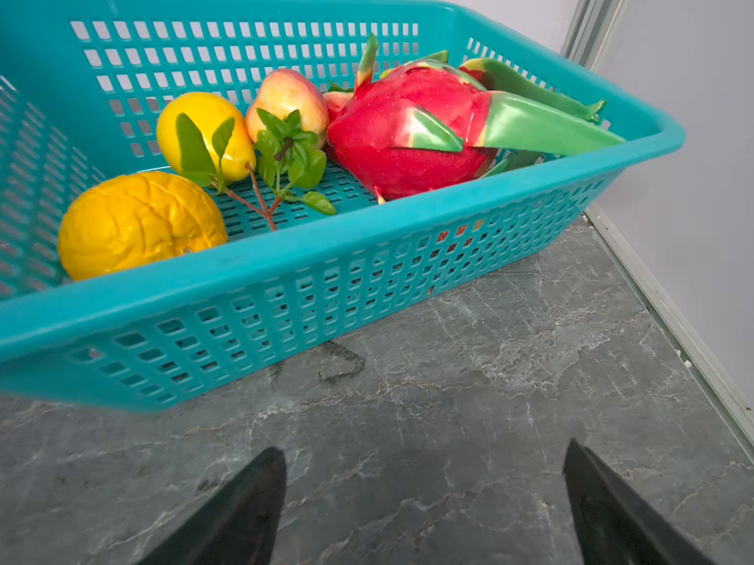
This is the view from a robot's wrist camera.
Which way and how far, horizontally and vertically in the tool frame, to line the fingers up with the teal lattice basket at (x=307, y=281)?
left by 4.2 cm, then up by 3.2 cm
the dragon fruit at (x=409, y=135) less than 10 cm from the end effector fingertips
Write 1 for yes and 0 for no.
0
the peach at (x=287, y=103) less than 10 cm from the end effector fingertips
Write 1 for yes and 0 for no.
0
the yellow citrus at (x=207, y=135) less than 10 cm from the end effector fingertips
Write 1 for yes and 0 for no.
0
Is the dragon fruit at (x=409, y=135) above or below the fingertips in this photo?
above
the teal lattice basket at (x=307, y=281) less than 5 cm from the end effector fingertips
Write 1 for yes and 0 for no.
0
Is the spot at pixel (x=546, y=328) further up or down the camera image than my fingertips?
up
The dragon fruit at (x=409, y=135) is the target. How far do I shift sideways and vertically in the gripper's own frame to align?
left by 0.7 cm, then up by 7.0 cm
